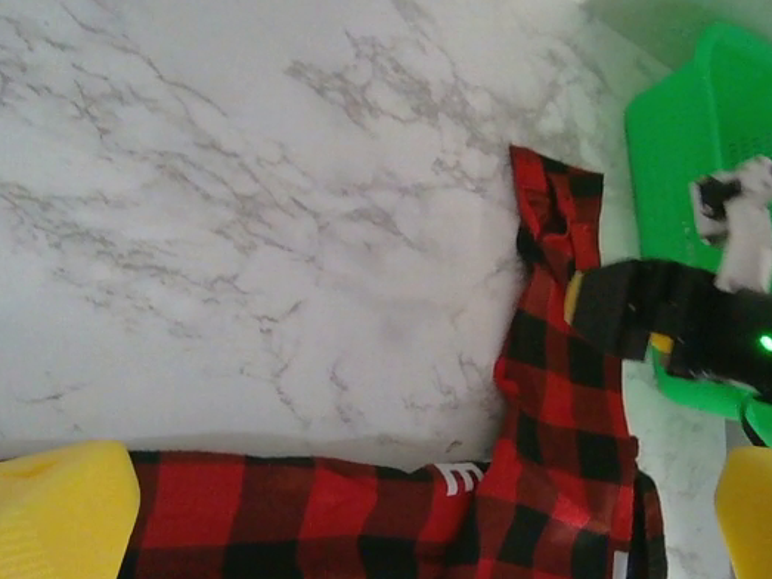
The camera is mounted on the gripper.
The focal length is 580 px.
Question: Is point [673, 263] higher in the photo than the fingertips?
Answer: Yes

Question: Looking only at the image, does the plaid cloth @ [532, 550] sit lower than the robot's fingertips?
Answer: Yes

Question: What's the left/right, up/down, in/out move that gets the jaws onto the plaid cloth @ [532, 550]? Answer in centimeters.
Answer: Right: 7.0 centimetres, down: 26.1 centimetres, forward: 18.1 centimetres

